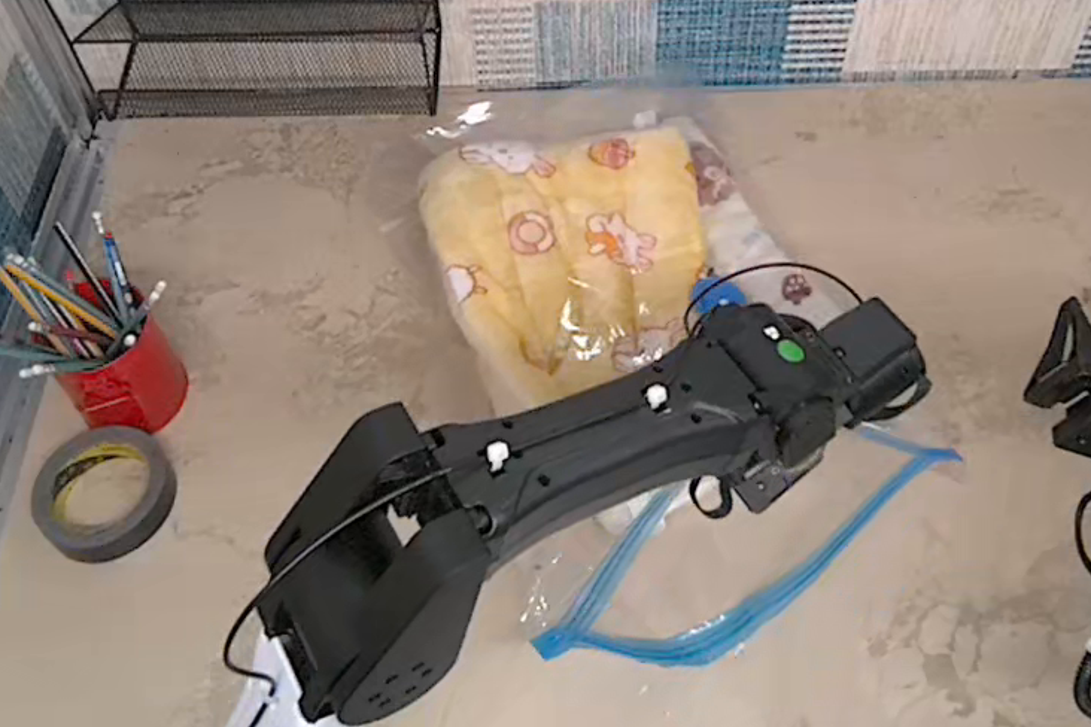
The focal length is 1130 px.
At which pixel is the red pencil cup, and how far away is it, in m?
(155, 386), 0.965 m
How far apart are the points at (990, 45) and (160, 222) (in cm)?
89.5
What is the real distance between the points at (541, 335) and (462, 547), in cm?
46.5
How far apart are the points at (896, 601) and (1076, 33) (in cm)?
66.8
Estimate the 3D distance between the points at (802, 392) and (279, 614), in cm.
28.9
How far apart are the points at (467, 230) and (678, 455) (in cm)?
47.8
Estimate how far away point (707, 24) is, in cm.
120.7
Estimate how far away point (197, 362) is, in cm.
102.9
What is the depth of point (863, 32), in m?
1.220
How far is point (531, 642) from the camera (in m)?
0.803
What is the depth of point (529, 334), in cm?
94.0
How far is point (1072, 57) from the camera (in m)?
1.246
